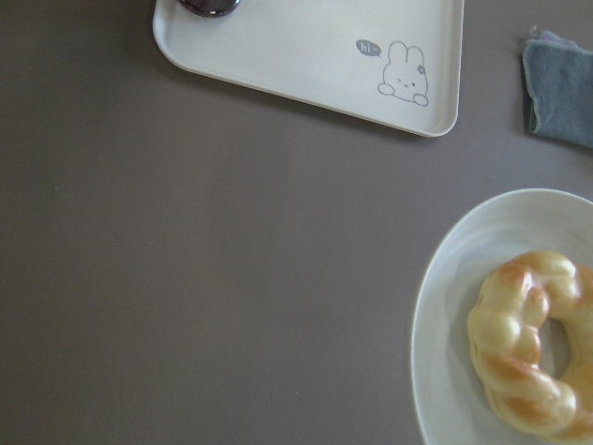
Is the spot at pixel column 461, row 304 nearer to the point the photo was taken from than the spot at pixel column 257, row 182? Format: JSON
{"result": true}
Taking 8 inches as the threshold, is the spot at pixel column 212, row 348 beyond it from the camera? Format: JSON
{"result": true}
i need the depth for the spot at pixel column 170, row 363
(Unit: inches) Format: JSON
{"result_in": 13.5}
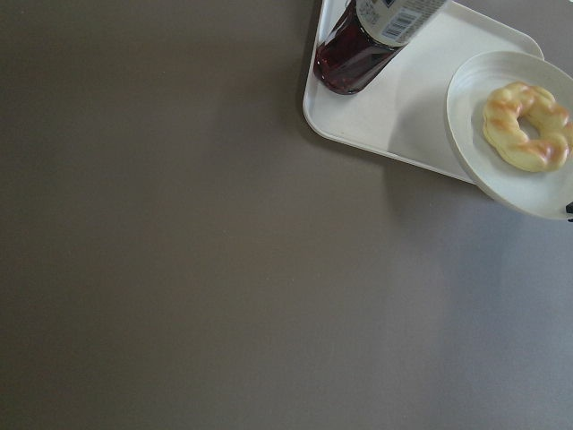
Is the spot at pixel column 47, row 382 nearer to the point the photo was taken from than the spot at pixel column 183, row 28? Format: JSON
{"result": true}
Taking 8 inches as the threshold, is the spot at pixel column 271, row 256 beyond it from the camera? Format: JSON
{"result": true}
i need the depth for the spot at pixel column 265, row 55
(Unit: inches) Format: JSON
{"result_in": 17.0}
